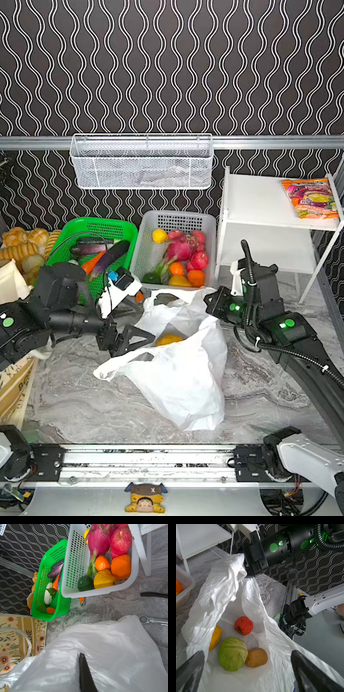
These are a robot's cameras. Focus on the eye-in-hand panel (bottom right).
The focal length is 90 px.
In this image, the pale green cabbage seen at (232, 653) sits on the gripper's left.
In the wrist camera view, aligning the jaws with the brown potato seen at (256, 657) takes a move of 29 mm to the right and 219 mm down.
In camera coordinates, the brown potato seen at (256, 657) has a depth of 327 mm.
